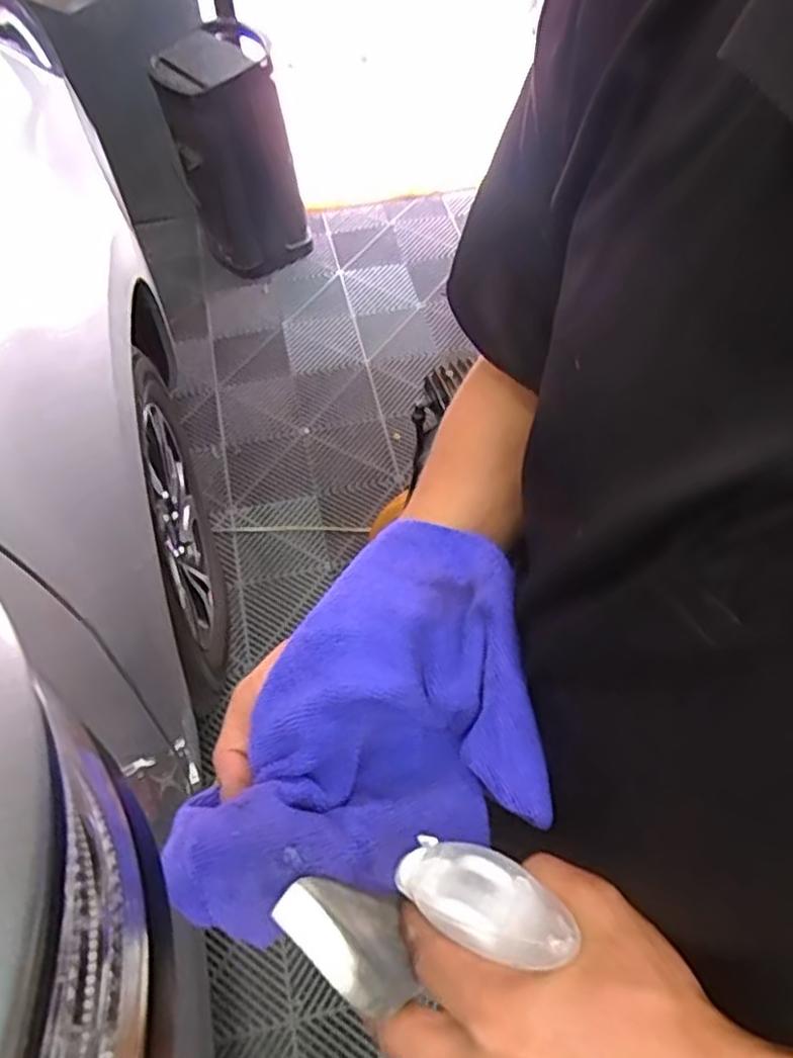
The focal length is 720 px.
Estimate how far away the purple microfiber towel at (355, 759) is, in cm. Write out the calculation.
Endpoints: (162, 867), (532, 708)
Actual span ≈ 19.6 cm
Span in the image = √((532 − 162)² + (867 − 708)²) = 403 px
Distance from the camera = focal length × actual span ÷ span in the image = 720 × 19.6 ÷ 403 = 35.0 cm
